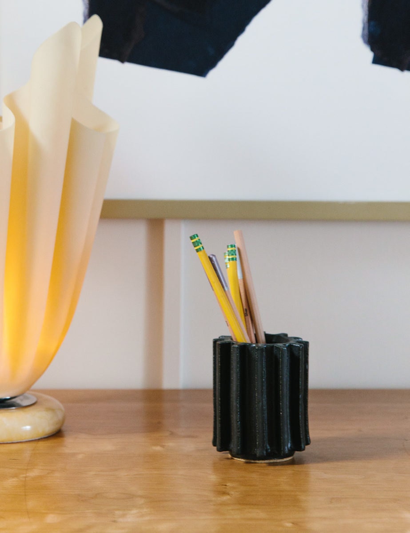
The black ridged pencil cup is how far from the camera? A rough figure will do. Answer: 25 in.
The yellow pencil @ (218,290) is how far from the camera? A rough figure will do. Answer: 26 in.
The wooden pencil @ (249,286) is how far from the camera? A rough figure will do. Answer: 27 in.
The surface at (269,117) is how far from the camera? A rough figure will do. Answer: 35 in.
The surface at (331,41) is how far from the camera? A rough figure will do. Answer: 35 in.
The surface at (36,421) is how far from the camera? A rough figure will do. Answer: 28 in.
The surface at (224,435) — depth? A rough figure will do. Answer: 26 in.
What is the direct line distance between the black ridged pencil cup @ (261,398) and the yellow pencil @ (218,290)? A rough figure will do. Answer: 4 in.
